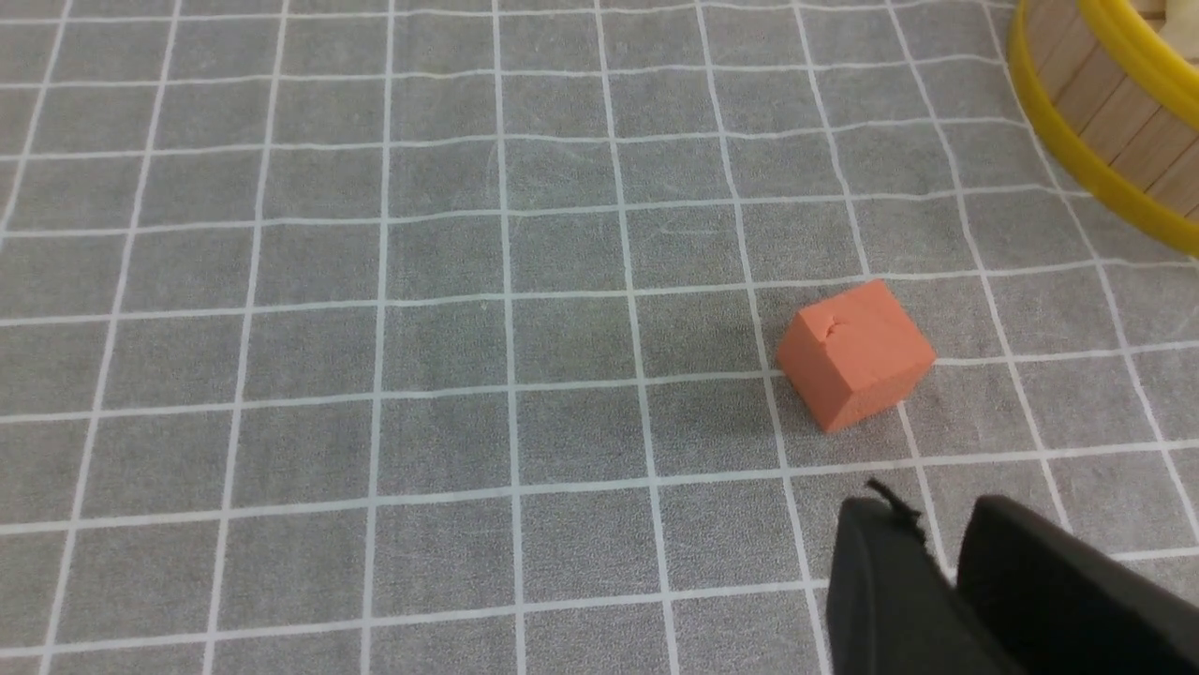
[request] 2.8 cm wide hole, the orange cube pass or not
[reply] No
